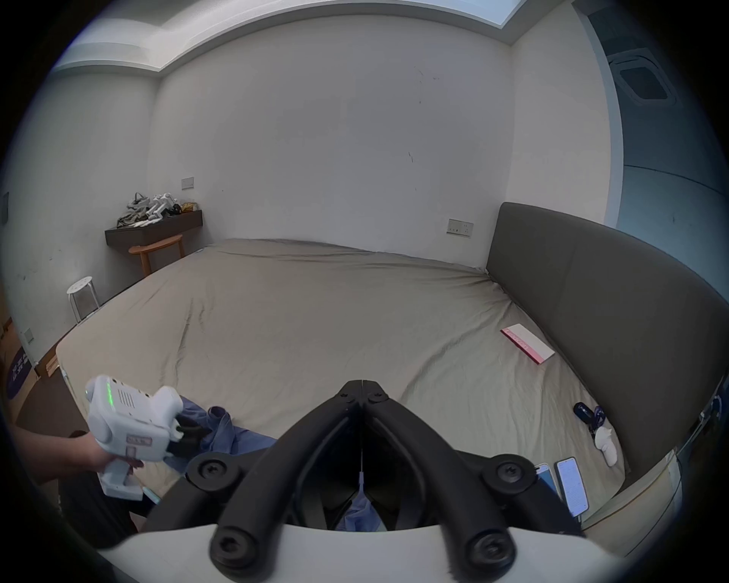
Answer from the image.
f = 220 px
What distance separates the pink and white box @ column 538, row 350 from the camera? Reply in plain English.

In this image, the depth of the pink and white box @ column 538, row 350 is roughly 0.605 m.

